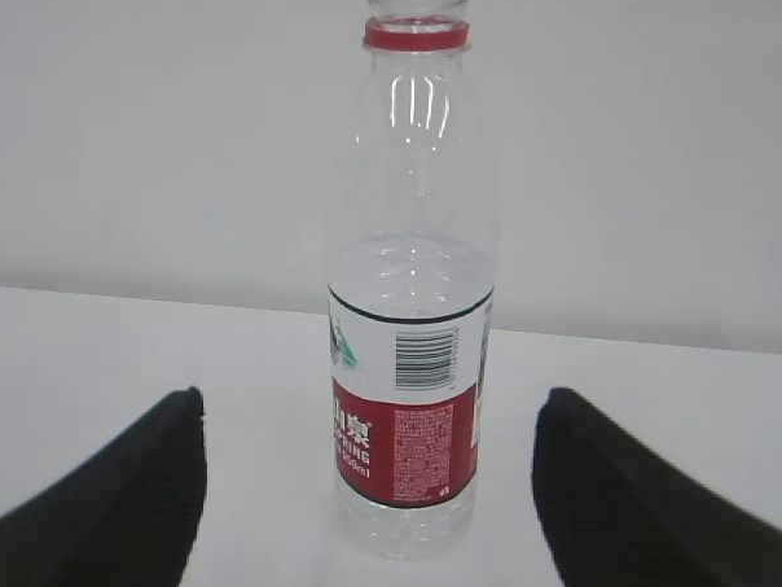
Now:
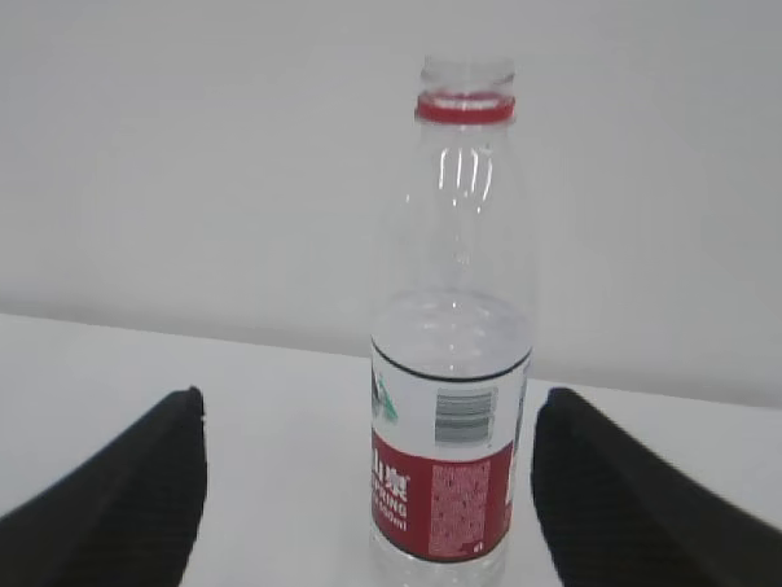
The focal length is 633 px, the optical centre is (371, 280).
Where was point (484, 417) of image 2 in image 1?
[446, 359]
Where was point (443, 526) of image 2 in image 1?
[407, 471]
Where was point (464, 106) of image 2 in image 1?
[415, 32]
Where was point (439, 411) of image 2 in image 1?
[399, 354]
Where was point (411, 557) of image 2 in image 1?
[376, 504]
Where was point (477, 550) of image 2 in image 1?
[443, 493]
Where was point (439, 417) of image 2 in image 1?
[399, 361]
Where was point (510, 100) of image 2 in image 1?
[464, 25]
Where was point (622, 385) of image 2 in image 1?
[583, 330]
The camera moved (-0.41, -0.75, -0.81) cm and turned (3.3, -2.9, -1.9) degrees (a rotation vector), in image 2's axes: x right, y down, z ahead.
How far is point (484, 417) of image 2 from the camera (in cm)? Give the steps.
Same point in image 1: (446, 359)
Lens distortion: small
With the camera's turn undone = (446, 359) rotated by (-3.3, 2.9, 1.9) degrees = (476, 400)
Disparity in y = 400 - 417 = -17 px
Pixels from centre = 400 - 280 = 120 px
Depth = (focal length * move down - pixels from centre * move ahead) / disparity = (633 * (-0.75) - 120 * (-0.81)) / (-17) = (-474.75 - (-97.2)) / (-17) = -377.55 / (-17) = 22.2 cm
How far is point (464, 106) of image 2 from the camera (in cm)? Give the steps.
Same point in image 1: (415, 32)
Lens distortion: small
With the camera's turn undone = (415, 32) rotated by (-3.3, 2.9, 1.9) degrees = (454, 74)
Disparity in y = 74 - 106 = -32 px
Pixels from centre = 74 - 280 = -206 px
Depth = (focal length * move down - pixels from centre * move ahead) / disparity = (633 * (-0.75) - (-206) * (-0.81)) / (-32) = (-474.75 - 166.86) / (-32) = -641.61 / (-32) = 20.1 cm
